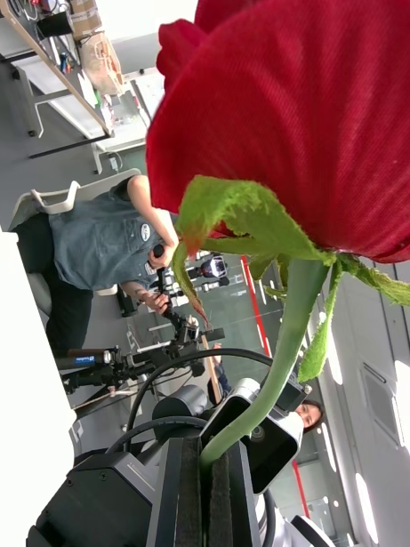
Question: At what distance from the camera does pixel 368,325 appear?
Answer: The depth is 3.86 m.

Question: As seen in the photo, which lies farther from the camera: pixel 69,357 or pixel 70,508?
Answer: Pixel 69,357, by depth.

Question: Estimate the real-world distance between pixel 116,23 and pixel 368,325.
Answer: ~3.74 m

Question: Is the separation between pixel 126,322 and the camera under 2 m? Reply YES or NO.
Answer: NO

